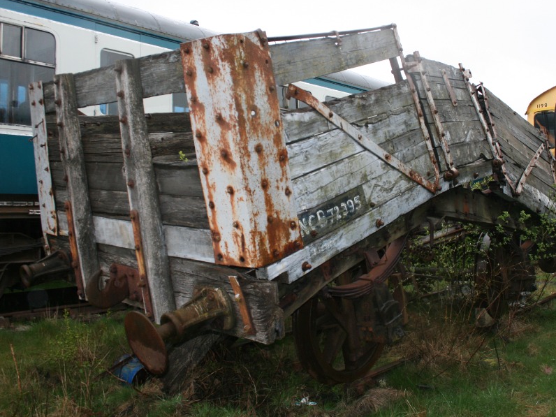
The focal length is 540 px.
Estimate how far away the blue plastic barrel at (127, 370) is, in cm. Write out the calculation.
Endpoints: (117, 360), (144, 382)
Actual span ≈ 25.1 cm
Span in the image = √((144 − 117)² + (382 − 360)²) = 35 px
Distance = focal length × actual span / span in the image = 540 × 25.1 / 35 = 387.3 cm
